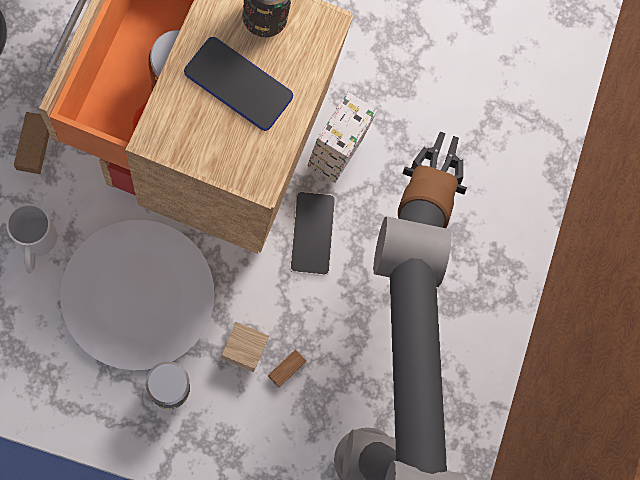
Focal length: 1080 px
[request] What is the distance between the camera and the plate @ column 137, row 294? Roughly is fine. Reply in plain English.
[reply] Estimated at 178 cm.
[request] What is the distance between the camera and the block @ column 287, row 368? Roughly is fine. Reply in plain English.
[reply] Estimated at 176 cm.
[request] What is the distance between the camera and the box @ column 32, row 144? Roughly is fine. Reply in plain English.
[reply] Estimated at 178 cm.
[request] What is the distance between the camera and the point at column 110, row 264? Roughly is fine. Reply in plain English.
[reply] Estimated at 178 cm.
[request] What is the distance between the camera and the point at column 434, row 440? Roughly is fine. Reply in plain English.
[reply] Estimated at 127 cm.
